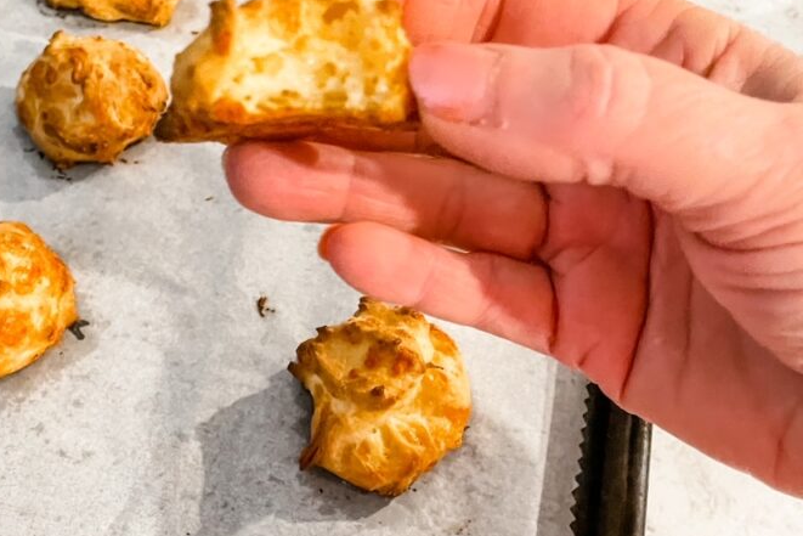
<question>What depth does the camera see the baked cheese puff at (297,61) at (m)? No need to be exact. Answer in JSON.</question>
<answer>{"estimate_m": 0.26}</answer>
